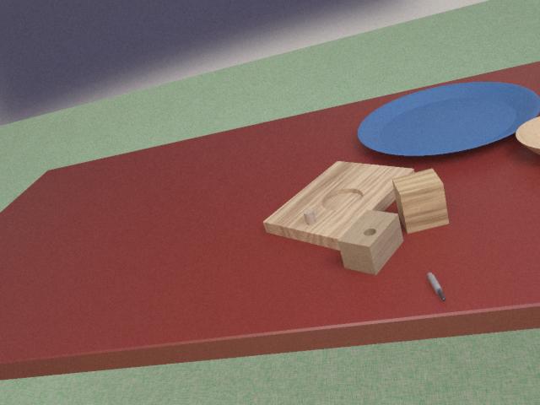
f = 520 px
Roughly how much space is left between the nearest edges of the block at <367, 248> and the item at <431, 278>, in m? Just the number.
0.052
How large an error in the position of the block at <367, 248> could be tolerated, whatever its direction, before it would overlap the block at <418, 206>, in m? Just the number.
0.014
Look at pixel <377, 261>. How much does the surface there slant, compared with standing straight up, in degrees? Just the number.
1
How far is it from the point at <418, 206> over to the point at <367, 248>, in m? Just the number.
0.090
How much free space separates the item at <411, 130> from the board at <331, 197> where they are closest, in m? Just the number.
0.028
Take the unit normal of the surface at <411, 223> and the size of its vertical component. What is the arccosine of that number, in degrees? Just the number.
90
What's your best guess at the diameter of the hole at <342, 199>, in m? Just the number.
0.055
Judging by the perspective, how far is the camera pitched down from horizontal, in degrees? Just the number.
27
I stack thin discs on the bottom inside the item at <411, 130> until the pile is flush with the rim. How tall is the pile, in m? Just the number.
0.014
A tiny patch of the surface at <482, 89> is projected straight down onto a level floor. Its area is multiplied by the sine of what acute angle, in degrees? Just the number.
64
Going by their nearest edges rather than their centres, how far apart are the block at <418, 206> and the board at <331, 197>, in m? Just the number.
0.025
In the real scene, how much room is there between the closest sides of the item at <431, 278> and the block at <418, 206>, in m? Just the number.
0.084
